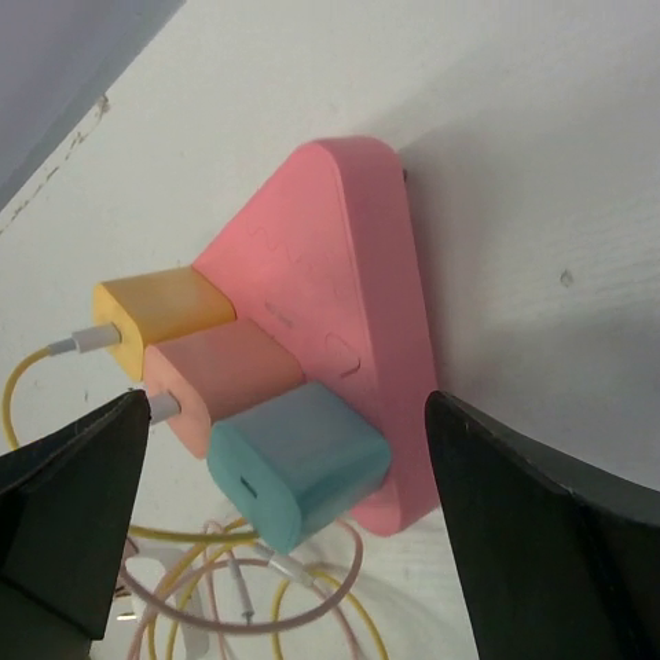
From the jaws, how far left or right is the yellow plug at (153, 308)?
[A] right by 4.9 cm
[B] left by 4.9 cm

[B] left by 4.9 cm

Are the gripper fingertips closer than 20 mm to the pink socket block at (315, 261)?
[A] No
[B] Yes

[A] No

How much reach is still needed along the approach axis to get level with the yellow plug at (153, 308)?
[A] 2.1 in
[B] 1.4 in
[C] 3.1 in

[A] 2.1 in

